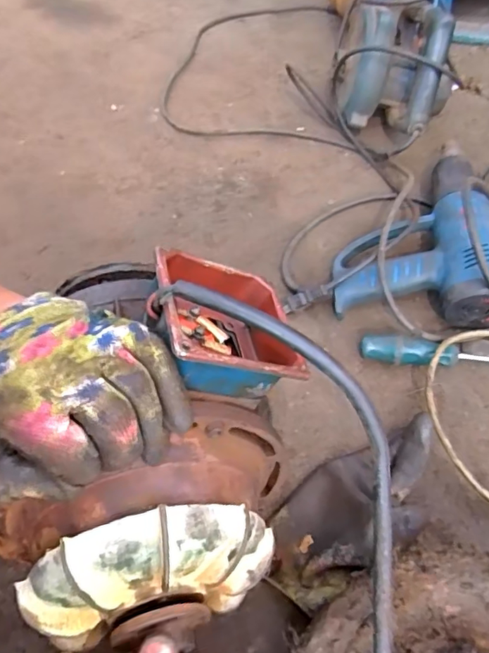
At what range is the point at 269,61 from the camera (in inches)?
33.01

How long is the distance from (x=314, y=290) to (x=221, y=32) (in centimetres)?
65.1

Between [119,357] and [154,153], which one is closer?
[119,357]

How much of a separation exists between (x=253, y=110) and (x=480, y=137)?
345mm

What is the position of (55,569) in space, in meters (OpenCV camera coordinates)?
(-0.102, 0.133, 0.293)

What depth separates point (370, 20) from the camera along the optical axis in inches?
24.28

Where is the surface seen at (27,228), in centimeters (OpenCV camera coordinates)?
(-29.1, -13.5, 70.5)

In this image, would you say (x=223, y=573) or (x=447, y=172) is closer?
(x=223, y=573)

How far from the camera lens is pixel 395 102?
26.67 inches

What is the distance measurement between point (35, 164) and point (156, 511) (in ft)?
2.114

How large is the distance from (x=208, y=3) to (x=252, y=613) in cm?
105.1

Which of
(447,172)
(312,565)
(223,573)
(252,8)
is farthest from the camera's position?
(252,8)

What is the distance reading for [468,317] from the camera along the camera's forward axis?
1.669 feet

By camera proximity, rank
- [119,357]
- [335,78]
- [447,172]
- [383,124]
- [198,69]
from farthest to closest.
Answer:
[198,69] → [383,124] → [335,78] → [447,172] → [119,357]

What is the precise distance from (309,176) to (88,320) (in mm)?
475

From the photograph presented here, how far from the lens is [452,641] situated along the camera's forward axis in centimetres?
32.9

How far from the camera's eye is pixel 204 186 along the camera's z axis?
27.54 inches

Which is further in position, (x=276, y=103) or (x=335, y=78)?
(x=276, y=103)

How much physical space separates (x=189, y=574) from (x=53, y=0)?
1176 mm

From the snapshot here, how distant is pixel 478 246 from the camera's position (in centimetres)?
48.3

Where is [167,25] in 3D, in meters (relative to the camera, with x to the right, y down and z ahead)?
(-0.143, -0.576, 0.945)

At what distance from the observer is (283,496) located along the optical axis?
1.519 feet

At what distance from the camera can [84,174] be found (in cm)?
74.4
